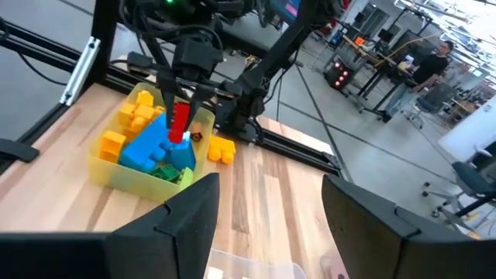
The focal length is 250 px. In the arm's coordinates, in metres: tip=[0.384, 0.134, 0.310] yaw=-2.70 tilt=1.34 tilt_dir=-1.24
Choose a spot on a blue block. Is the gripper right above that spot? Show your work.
Blue block: at (145, 151)
Spot straight below the gripper: below the image
Error right in the image ≈ -0.085 m
Error up in the image ≈ 0.270 m
Image right, in the arm's axes = (cos(yaw), sin(yaw)) = (cos(-2.70), sin(-2.70)) = (-0.904, -0.427)
Image up, in the arm's axes = (-sin(yaw), cos(yaw)) = (0.427, -0.904)
Move = error right * image right + error up * image up = -0.085 * (-0.904, -0.427) + 0.270 * (0.427, -0.904) = (0.192, -0.208) m
New position = tip + move = (0.384, 0.134) + (0.192, -0.208) = (0.576, -0.074) m
Length of the move = sqrt(0.192^2 + (-0.208)^2) = 0.283 m
Lined up (within 0.02 m)? 0.283 >= 0.02, so no
